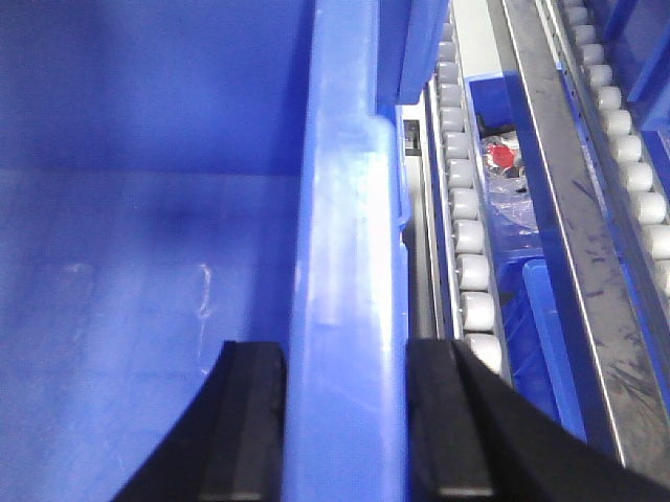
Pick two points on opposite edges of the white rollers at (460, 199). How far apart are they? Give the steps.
Real size ≈ 2.8 cm
Opposite edges: (448, 201), (479, 197)
Size in the image = √((479 − 448)² + (201 − 197)²) = 31 px
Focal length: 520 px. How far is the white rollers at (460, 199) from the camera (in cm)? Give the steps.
Depth = focal length × real size ÷ size in the image = 520 × 2.8 ÷ 31 = 47.0 cm
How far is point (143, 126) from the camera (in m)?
0.28
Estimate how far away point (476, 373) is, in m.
0.10
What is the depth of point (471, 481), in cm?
7.6
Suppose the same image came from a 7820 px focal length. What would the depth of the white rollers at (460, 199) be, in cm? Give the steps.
Depth = focal length × real size ÷ size in the image = 7820 × 2.8 ÷ 31 = 706.3 cm
